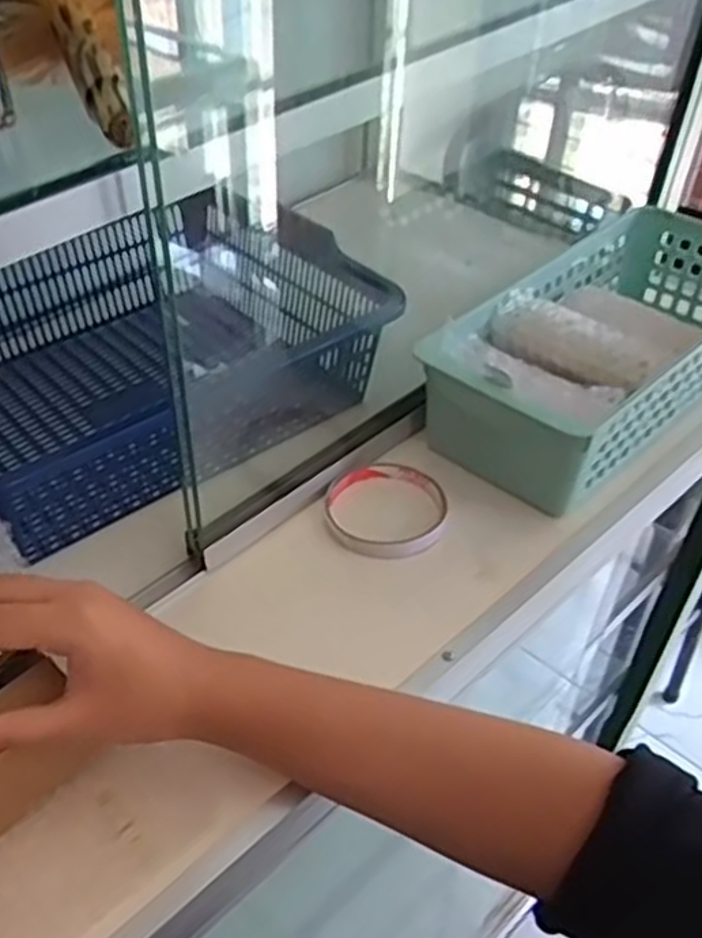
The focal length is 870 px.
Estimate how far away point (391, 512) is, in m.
0.581
